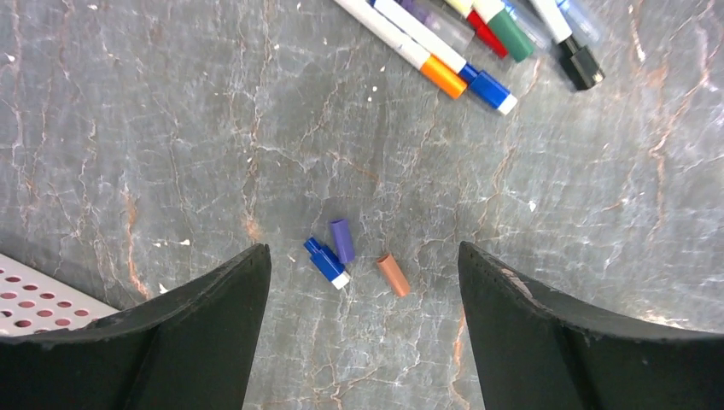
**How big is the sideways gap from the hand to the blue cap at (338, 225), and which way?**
Left 18 millimetres.

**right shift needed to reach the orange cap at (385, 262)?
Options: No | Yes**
Yes

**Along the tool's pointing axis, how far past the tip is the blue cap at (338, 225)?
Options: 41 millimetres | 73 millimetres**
73 millimetres

